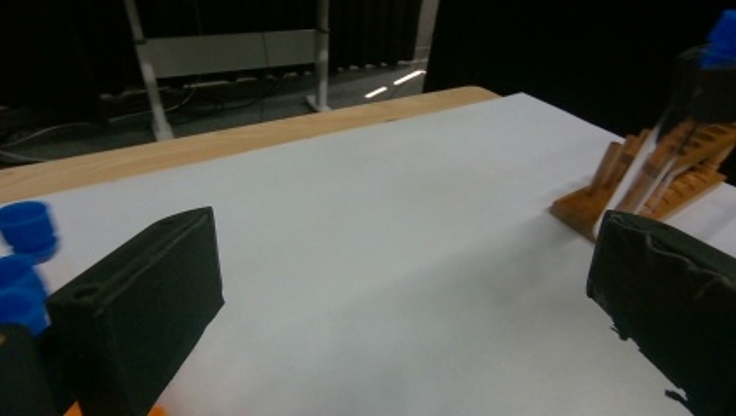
Looking at this photo, what's the depth of the wooden rack at (686, 188)? In mm, please. No need to be exact. Say it as you would aloud.
four hundred five millimetres

Next: depth of pixel (143, 163) minus depth of pixel (375, 295). In mm, please. No need to be exact. Say it as you would aloud.
one hundred thirty-one millimetres

Could you estimate how far pixel (459, 99) is from the camera? In mm, please. No need to be exact. Say it as you would aloud.
six hundred thirty-seven millimetres

Figure out the depth difference between pixel (44, 115) and the closer pixel (452, 318)
In mm, please. No need to be exact. Say it as you would aloud.
one thousand two hundred sixty-one millimetres

which is deeper pixel (412, 184) or pixel (538, 396)
pixel (412, 184)

